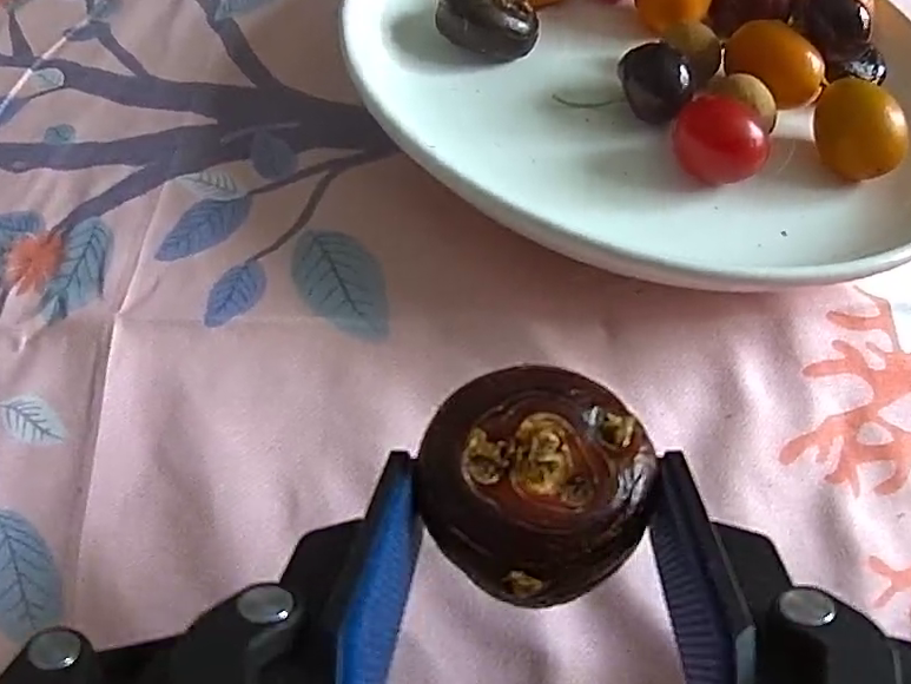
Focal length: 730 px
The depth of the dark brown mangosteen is 107 millimeters.
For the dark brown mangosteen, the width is 40 millimeters.
